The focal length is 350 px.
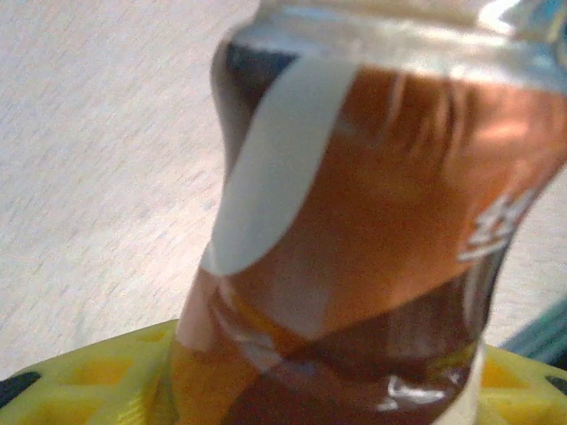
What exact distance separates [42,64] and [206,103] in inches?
6.47

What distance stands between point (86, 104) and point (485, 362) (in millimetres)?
391

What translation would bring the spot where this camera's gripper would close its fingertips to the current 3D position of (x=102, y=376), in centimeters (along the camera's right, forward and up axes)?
(-3.9, -2.1, -0.1)

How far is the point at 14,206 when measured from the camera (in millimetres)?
308

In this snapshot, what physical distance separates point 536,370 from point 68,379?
0.089 meters

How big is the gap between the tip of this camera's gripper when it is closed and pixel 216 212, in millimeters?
273

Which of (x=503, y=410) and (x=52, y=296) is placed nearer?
(x=503, y=410)

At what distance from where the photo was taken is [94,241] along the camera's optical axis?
1.044ft

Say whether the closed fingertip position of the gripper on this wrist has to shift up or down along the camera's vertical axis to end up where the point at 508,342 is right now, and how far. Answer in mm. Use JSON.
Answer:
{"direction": "down", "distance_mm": 124}

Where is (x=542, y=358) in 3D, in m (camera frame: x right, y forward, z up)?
(0.320, 0.421, -0.180)

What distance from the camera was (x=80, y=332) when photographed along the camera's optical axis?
29.8cm

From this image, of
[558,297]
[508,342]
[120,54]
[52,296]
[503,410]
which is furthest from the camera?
[558,297]

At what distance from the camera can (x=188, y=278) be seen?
13.07 inches

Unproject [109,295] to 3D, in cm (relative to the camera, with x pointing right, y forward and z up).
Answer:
(-15.8, 31.1, -7.6)

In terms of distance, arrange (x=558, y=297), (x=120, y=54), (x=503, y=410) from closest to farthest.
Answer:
1. (x=503, y=410)
2. (x=120, y=54)
3. (x=558, y=297)

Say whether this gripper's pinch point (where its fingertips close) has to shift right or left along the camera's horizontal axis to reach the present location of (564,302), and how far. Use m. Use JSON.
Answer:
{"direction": "right", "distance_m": 0.372}

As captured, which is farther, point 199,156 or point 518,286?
point 518,286

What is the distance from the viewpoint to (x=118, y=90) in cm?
35.7

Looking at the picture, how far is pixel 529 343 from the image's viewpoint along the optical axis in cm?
42.8

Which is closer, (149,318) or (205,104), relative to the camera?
(149,318)

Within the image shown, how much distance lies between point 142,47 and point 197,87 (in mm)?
73

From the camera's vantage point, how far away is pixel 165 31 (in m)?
0.387

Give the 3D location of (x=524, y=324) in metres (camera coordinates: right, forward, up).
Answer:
(0.298, 0.420, -0.139)

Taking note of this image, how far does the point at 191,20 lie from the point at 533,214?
50.7cm

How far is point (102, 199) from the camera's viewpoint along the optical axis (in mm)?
328

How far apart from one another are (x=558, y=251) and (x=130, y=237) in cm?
53.6

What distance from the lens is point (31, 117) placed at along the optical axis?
329mm
